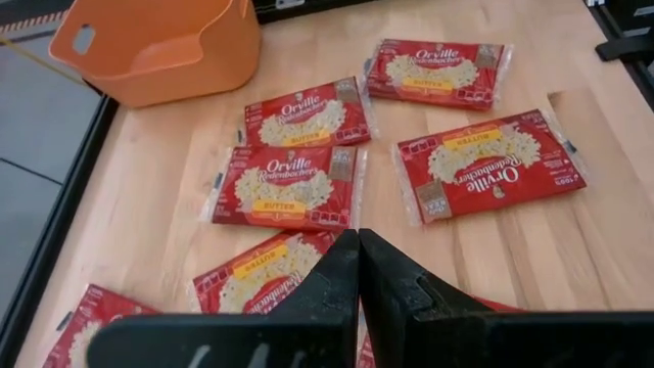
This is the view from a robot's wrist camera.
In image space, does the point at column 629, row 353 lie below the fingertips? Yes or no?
Yes.
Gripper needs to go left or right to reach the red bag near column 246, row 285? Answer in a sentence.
To line up with the red bag near column 246, row 285, the gripper must shift left.
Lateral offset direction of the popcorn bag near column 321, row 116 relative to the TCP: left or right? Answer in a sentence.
In the photo, the popcorn bag near column 321, row 116 is found to the left of the gripper.
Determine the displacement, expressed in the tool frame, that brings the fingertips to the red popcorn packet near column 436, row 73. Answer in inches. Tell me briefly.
Move 4.9 inches right, 1.9 inches up and 13.7 inches forward.
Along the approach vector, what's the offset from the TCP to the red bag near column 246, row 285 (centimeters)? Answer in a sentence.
Projected onto the approach axis, the distance from the fingertips to the red bag near column 246, row 285 comes to 19.1 centimeters.
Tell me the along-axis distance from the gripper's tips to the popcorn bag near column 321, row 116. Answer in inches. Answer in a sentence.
In the gripper's forward direction, the gap from the tips to the popcorn bag near column 321, row 116 measures 13.2 inches.
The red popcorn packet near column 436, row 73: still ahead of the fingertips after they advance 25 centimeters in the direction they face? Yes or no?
Yes
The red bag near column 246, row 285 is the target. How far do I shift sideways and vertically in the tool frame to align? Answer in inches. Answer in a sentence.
It's 3.8 inches left and 6.2 inches down in the gripper's frame.
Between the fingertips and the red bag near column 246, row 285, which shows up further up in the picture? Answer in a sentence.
In the picture, the fingertips appear further up.
